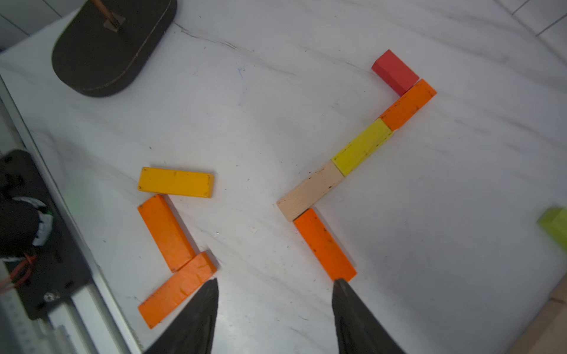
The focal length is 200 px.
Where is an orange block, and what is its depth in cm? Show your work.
Pixel: (324, 245)
Edge pixels: (314, 254), (335, 240)
Size in the image = √((335 − 314)² + (254 − 240)²) = 25 px
True size ≈ 3.0 cm
Depth = focal length × true size ÷ size in the image = 200 × 3.0 ÷ 25 = 24.0 cm
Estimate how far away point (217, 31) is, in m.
0.31
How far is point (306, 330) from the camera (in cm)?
23.1
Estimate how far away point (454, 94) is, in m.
0.29
